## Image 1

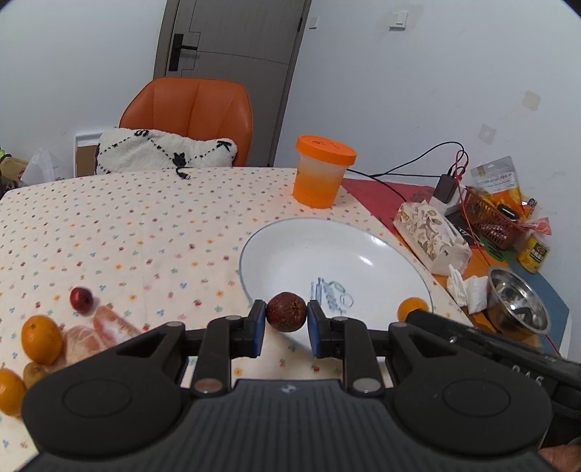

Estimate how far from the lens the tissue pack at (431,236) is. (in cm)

36.6 cm

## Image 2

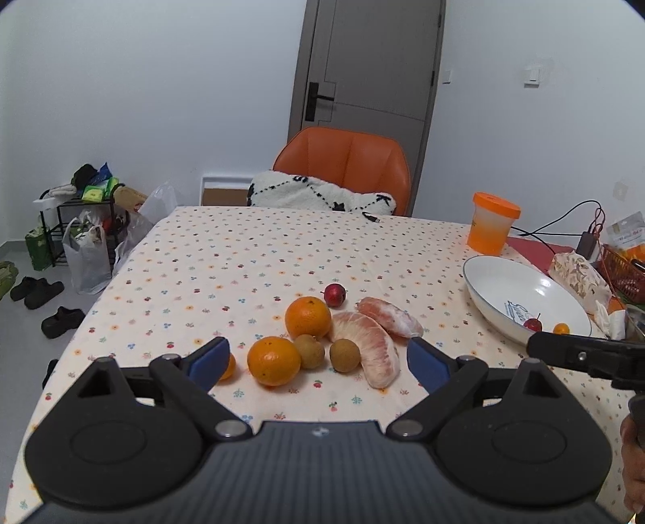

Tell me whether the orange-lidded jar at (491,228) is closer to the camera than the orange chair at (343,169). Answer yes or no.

yes

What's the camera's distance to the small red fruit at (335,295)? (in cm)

30.8 cm

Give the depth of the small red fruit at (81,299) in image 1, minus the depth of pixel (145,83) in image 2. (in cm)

-106.7 cm

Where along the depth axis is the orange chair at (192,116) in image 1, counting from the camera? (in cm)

82.0 cm

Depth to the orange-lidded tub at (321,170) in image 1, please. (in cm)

41.8 cm

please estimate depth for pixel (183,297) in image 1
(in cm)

24.4 cm

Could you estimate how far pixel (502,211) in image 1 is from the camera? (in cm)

53.7 cm

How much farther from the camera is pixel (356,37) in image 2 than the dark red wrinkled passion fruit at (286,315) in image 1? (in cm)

120.6 cm

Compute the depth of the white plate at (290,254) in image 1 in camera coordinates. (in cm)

31.4 cm

